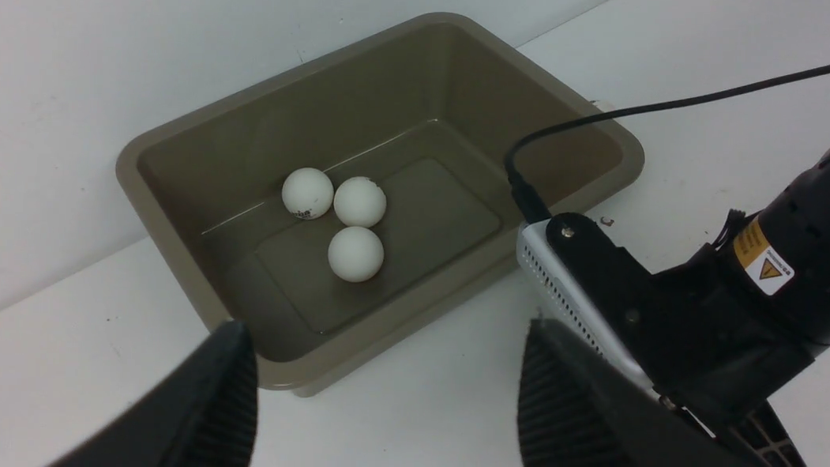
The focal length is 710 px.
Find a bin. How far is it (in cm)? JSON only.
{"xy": [416, 76], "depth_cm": 59.4}
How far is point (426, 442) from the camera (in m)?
0.439
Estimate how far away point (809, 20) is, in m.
0.736
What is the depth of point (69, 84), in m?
0.438
